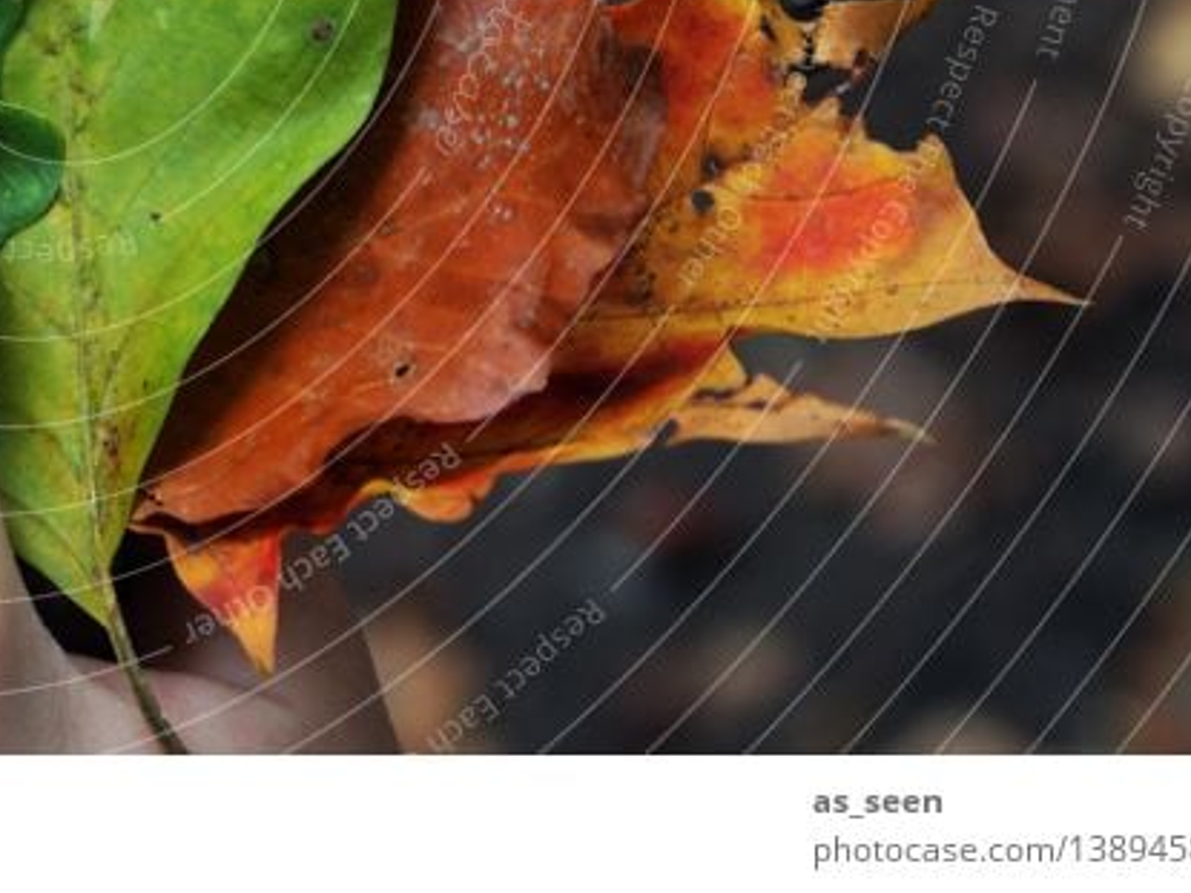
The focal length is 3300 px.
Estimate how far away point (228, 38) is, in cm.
25.5
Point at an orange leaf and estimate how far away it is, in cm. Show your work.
Location: (661, 305)
Edge pixels: (196, 590), (928, 142)
Size in pixels = sqrt((928 - 196)**2 + (590 - 142)**2) = 858 px
Actual size ~ 6.7 cm
Distance = focal length * actual size / size in pixels = 3300 * 6.7 / 858 = 25.8 cm
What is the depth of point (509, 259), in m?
0.252
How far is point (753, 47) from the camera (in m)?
0.258
